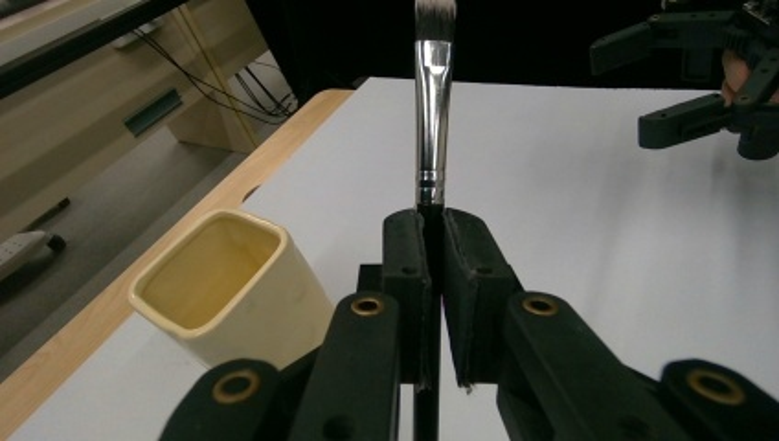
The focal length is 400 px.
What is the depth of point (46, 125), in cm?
112.2
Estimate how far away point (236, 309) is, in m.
0.208
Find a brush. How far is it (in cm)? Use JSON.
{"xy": [425, 397], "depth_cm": 9.5}
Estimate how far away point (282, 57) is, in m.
1.412
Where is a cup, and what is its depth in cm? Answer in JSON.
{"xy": [219, 289], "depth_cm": 29.0}
